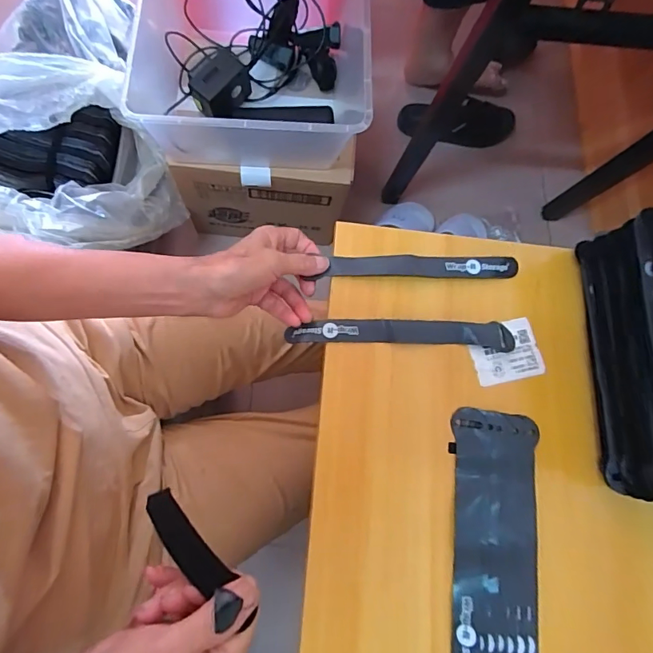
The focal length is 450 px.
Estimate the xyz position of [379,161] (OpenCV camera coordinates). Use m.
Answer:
(0.128, -0.426, 1.097)

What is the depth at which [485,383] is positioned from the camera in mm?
403

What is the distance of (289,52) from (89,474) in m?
0.60

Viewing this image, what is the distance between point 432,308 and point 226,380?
0.26 meters

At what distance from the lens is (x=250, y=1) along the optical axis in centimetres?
60.2

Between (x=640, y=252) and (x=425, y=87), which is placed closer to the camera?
(x=640, y=252)

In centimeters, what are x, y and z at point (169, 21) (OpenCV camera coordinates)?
(-25.7, -49.9, 63.9)

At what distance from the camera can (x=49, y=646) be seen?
0.35m

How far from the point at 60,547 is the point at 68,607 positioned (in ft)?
0.18

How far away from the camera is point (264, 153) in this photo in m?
0.60

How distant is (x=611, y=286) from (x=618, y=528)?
0.20 metres

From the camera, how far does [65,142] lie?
629mm

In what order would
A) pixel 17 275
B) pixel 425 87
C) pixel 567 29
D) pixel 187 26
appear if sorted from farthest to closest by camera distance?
pixel 425 87
pixel 187 26
pixel 567 29
pixel 17 275

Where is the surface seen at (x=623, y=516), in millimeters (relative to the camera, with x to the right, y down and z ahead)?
(238, 149, 419)

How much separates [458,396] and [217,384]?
0.27 meters

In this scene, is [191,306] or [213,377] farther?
[213,377]

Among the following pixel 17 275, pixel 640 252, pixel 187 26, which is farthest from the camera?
pixel 187 26

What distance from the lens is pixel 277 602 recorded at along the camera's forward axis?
81.0cm

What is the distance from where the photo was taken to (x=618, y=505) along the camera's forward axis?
0.42 meters

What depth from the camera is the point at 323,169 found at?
0.64m

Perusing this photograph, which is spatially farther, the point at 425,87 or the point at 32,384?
the point at 425,87

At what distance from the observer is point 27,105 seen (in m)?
0.55

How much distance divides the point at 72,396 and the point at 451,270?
1.146ft
